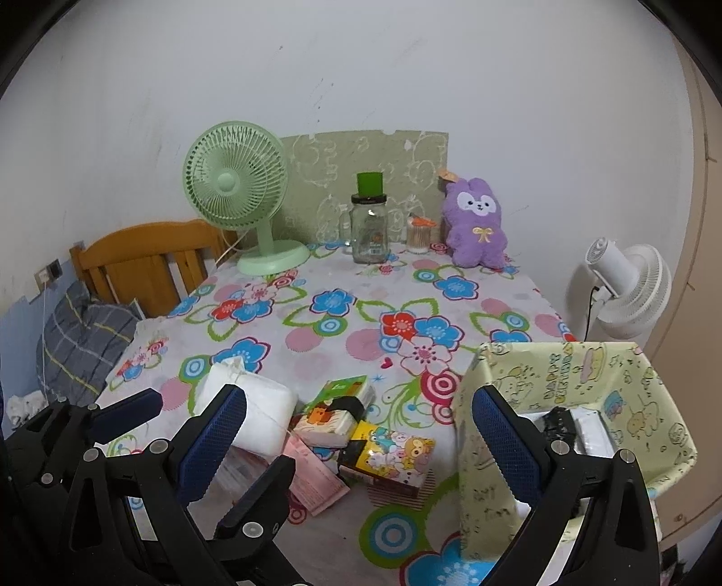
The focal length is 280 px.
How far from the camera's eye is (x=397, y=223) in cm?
66.4

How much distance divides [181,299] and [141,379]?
0.640 metres

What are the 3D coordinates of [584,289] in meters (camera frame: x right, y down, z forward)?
(0.738, -0.063, 0.687)

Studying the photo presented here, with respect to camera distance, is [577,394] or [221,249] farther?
[221,249]

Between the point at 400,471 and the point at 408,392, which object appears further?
the point at 408,392

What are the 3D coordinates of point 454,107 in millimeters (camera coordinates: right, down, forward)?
(220, -464, 490)

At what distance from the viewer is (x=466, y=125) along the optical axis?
50.8cm

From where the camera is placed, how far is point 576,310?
0.730 m

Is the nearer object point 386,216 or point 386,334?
point 386,334

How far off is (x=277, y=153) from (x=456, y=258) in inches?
15.90

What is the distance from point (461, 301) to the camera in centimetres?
43.5

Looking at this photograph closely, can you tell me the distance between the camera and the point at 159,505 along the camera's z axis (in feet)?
0.138

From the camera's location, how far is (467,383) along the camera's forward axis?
8.29 inches

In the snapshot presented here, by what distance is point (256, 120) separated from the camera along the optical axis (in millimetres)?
536

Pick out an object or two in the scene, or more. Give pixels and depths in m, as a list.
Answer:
- yellow-green printed fabric box (587,388): 0.200 m

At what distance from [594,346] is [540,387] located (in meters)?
0.065

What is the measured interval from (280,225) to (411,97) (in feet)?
1.515

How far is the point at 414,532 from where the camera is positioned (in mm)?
161
